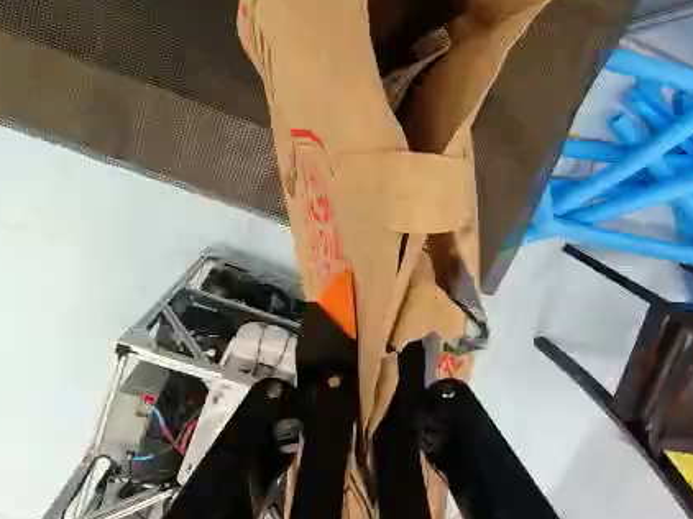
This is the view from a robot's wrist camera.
In this image, the depth of pixel (214, 422) is roughly 759 mm.
In camera coordinates, pixel (258, 265) has a depth of 1270 mm.
The distance separating pixel (107, 27) and pixel (214, 422) is roughly 658 mm.
From the lens, pixel (539, 151) is about 530 mm away.
Of pixel (641, 215) and pixel (76, 128), the one sitting further away is pixel (641, 215).
